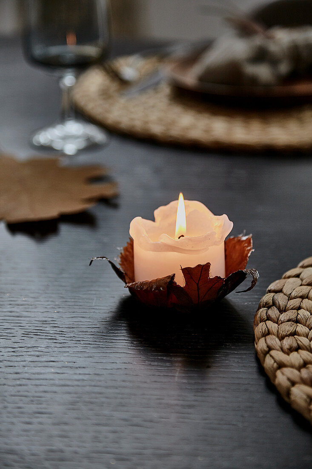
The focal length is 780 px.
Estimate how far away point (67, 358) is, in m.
0.487
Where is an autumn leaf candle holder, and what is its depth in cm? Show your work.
Pixel: (184, 276)
Opposite edges: (90, 264), (250, 253)
Size in the image = √((250 - 90)² + (264 - 253)²) = 160 px
Real size ≈ 10.6 cm
Depth = focal length · real size / size in the image = 780 · 10.6 / 160 = 51.7 cm
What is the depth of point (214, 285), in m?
0.501
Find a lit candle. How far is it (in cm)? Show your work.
Pixel: (178, 240)
Opposite edges: (133, 252), (232, 227)
Size in the image = √((232 - 133)² + (252 - 227)²) = 102 px
Real size ≈ 6.7 cm
Depth = focal length · real size / size in the image = 780 · 6.7 / 102 = 51.2 cm
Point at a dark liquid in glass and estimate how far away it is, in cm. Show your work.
Pixel: (67, 56)
Opposite edges: (28, 57), (103, 55)
Size in the image = √((103 - 28)² + (57 - 55)²) = 75 px
Real size ≈ 8.1 cm
Depth = focal length · real size / size in the image = 780 · 8.1 / 75 = 84.2 cm
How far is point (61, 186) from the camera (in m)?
0.720
